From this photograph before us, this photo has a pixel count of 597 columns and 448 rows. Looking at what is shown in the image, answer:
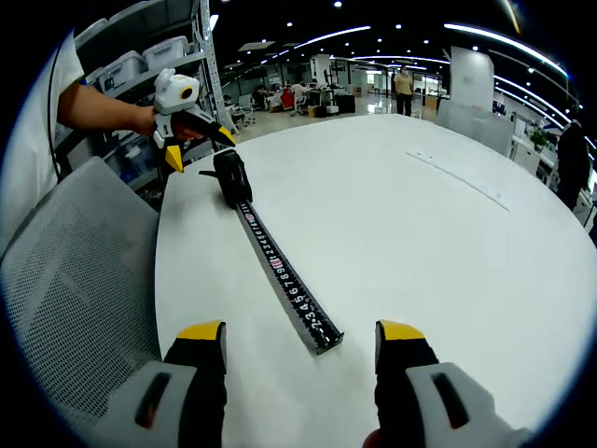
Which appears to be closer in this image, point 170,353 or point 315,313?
point 170,353

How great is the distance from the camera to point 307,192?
322mm

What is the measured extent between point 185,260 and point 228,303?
10.4 cm

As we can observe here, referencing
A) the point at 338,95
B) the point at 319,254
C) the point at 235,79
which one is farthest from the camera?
the point at 235,79

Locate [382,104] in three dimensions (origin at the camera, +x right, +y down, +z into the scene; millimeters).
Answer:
(2285, -3575, 4419)

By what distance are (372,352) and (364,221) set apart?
0.546ft

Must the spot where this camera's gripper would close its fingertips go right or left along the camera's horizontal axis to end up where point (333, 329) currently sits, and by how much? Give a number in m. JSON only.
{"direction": "right", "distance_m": 0.021}

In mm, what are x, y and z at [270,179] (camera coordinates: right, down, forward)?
(-61, -99, 373)

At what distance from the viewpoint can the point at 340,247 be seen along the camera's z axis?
0.227 meters

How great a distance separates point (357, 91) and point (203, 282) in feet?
22.050

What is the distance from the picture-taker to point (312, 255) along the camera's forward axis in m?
0.223

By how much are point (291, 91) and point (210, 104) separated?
4.275 meters

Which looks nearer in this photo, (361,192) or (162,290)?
(162,290)

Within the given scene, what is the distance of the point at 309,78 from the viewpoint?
16.467ft

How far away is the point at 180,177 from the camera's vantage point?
18.96 inches

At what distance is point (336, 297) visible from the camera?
0.593ft

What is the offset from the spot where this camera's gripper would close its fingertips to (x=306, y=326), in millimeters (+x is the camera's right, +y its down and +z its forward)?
(0, 16, 23)

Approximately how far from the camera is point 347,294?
0.181 metres

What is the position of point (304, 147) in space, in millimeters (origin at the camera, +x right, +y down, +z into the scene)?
(7, -223, 496)

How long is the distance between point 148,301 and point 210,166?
0.407 meters

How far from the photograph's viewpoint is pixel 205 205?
33.6 centimetres

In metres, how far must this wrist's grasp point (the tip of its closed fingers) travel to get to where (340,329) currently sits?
0.050

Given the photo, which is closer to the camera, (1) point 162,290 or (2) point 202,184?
(1) point 162,290

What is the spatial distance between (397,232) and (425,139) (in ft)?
1.688

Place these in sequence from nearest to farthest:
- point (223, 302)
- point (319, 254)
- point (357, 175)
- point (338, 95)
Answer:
point (223, 302)
point (319, 254)
point (357, 175)
point (338, 95)

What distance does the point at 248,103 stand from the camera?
14.444ft

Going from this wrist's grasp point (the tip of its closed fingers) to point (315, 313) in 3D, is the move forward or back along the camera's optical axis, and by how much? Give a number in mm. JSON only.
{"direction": "forward", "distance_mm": 32}
